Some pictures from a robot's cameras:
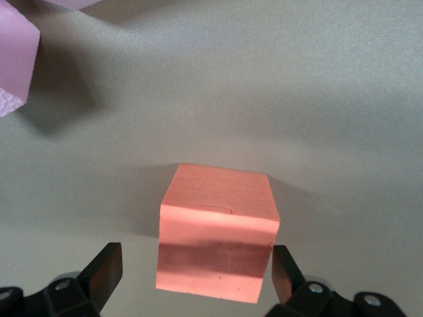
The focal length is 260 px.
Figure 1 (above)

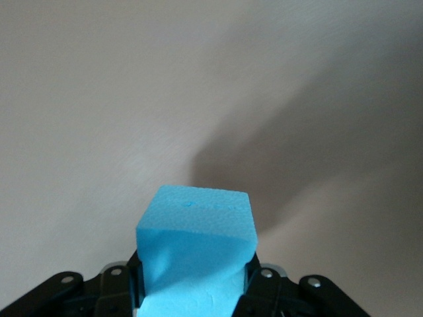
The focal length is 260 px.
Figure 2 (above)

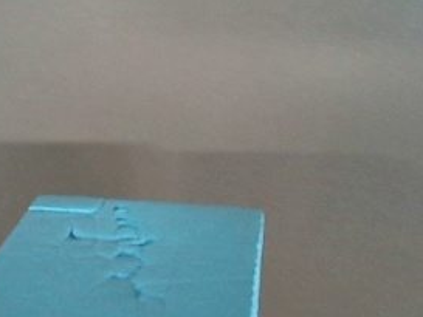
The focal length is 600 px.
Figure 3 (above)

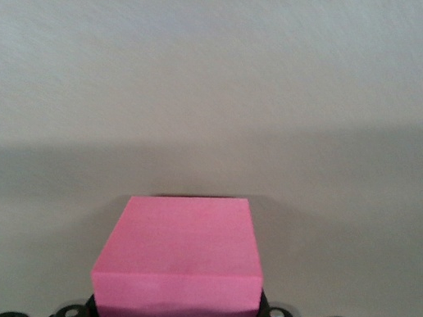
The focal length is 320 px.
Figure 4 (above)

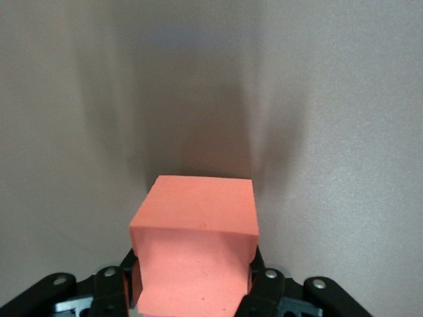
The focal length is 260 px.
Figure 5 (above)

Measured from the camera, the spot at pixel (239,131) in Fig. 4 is 16 centimeters away.
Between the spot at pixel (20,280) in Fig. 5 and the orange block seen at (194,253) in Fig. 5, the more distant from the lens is the spot at pixel (20,280) in Fig. 5.
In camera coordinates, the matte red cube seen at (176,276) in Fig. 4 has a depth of 10 centimeters.
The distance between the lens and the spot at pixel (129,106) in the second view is 20 centimeters.
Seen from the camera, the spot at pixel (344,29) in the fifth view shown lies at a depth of 13 centimeters.
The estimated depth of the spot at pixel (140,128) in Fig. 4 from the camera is 16 centimeters.
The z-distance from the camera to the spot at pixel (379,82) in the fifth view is 13 centimeters.
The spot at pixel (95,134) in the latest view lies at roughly 19 centimeters from the camera.
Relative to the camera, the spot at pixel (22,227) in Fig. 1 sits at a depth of 21 centimeters.
